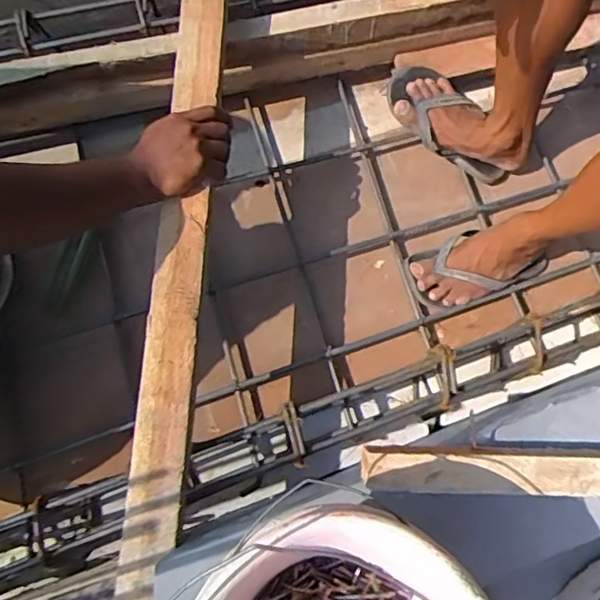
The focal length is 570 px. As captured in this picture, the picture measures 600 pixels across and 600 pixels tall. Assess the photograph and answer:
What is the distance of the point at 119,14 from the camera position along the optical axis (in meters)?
0.85

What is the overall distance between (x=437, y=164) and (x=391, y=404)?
0.41 meters

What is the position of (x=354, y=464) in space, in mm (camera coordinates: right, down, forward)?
(84, 242, 844)

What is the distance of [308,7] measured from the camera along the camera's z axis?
847 millimetres

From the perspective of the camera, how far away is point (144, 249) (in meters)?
0.89

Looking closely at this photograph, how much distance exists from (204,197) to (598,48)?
771mm

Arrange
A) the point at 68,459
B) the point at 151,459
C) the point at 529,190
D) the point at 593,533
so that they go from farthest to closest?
1. the point at 529,190
2. the point at 68,459
3. the point at 151,459
4. the point at 593,533

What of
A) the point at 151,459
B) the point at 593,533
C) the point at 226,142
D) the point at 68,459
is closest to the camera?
the point at 593,533

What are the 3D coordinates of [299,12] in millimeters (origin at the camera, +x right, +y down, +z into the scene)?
(2, -435, 847)

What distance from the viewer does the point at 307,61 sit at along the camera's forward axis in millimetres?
900

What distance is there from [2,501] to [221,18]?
0.72 m

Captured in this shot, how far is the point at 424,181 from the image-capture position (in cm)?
95.5

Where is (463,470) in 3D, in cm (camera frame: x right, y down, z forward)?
(14.2, 14.7, 48.6)

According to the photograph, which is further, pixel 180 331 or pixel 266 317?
pixel 266 317

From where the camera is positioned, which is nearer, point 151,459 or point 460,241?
point 151,459

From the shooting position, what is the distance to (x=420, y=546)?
359 millimetres

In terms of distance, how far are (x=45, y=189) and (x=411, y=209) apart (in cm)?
57.8

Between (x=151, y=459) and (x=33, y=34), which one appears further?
(x=33, y=34)

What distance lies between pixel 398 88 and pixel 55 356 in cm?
68.6

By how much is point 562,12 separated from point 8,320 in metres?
0.85

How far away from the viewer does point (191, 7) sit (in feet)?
2.48

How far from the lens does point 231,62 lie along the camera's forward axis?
2.809ft

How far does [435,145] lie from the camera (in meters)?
0.90
